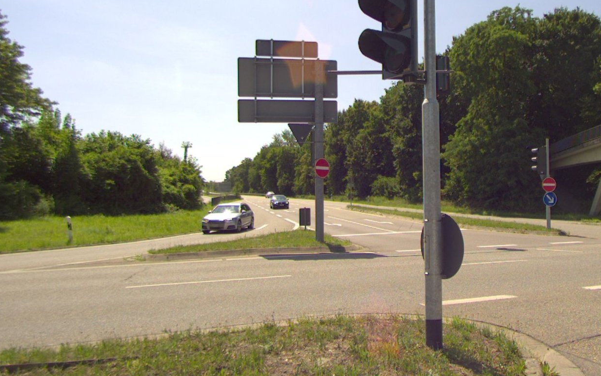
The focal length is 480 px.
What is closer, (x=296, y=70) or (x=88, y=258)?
(x=88, y=258)

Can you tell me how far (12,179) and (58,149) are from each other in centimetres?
323

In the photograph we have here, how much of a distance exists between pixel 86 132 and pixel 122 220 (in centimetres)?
1113

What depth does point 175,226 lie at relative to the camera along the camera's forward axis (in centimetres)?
2518

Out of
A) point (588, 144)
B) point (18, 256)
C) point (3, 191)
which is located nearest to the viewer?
point (18, 256)

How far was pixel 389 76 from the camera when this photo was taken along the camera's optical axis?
14.2 ft

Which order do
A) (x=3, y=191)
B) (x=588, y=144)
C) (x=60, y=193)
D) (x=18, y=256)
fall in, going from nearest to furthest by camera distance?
1. (x=18, y=256)
2. (x=3, y=191)
3. (x=60, y=193)
4. (x=588, y=144)

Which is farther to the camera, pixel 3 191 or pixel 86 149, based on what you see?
pixel 86 149

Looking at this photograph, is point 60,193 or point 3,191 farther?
point 60,193

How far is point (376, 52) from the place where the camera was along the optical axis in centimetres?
431

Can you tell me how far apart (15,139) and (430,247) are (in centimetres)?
3017

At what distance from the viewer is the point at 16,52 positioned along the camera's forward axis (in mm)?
27928

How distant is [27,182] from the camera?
28.5 meters

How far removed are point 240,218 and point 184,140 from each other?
63.9 ft

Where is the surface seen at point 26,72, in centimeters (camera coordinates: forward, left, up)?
(2860, 1500, 615)

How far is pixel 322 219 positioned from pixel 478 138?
19.5m

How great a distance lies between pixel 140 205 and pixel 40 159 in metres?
6.08

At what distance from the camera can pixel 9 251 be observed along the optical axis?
1620 centimetres

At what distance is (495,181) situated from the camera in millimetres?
40389

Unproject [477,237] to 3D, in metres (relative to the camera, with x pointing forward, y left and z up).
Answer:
(16.73, -6.38, -1.72)

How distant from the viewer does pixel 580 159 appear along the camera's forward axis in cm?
3750

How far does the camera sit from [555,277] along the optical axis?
7.97m

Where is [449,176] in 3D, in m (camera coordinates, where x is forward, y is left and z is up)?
(47.84, -15.29, 1.18)
